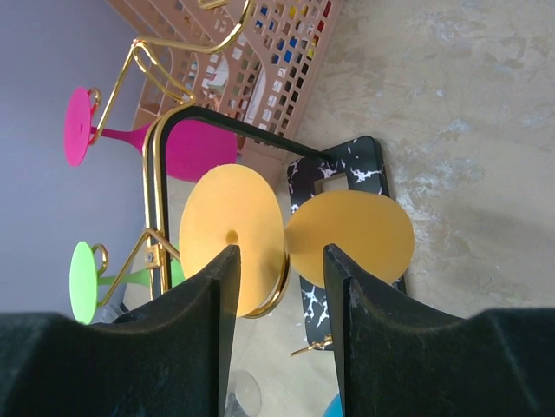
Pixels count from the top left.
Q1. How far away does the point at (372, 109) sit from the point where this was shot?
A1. 44.9 cm

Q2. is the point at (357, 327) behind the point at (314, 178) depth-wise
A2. no

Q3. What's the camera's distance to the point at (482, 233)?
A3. 35.8 cm

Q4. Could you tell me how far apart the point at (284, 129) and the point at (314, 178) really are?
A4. 9.4 cm

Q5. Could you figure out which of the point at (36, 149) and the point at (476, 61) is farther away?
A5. the point at (36, 149)

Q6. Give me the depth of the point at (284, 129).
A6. 50.9 cm

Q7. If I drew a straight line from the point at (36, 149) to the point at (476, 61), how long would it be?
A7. 70.2 cm

